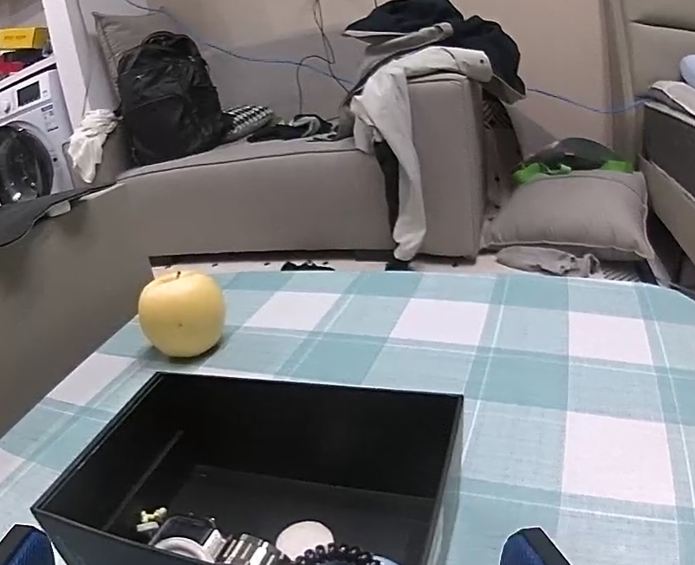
Q: Which is nearer in depth, the point at (435, 327) or the point at (543, 136)?
A: point at (435, 327)
Q: What is the depth value of the point at (56, 456)? Give it in m.
A: 0.333
Q: Estimate how far the point at (56, 456) lies from the point at (423, 176) in the physical scene. Give it in m.
A: 1.166
Q: Please report the distance between the lens and the point at (360, 558). Give it in m.
A: 0.219
